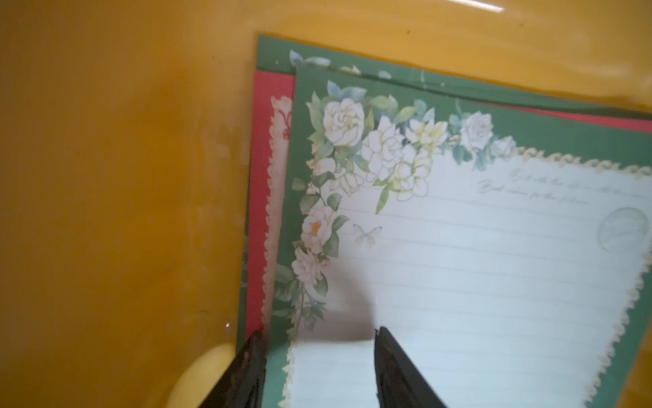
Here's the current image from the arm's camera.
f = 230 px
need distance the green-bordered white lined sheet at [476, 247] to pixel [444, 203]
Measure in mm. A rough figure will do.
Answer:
They're about 23 millimetres apart.
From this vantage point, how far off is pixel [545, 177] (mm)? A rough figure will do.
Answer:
About 89 millimetres.
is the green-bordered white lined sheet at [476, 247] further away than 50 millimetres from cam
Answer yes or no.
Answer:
Yes.
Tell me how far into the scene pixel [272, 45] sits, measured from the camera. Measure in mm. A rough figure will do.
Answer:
The camera is 75 millimetres from pixel [272, 45].
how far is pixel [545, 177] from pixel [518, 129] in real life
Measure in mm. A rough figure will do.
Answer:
roughly 22 millimetres
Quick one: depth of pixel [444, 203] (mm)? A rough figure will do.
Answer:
88 millimetres from the camera.
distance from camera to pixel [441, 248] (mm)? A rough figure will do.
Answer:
Close to 92 millimetres.
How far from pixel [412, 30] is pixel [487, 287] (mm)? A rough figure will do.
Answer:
Close to 99 millimetres.
